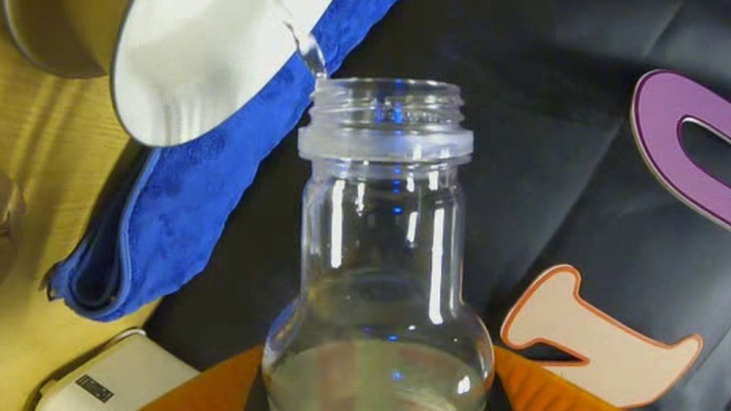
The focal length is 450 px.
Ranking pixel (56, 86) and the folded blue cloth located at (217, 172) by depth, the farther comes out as the folded blue cloth located at (217, 172).
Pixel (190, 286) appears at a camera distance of 509 millimeters.
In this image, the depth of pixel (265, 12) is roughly 161 millimeters.
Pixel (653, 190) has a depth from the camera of 457 millimeters.
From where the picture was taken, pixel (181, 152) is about 292 millimeters away.
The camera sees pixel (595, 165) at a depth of 463 millimeters.
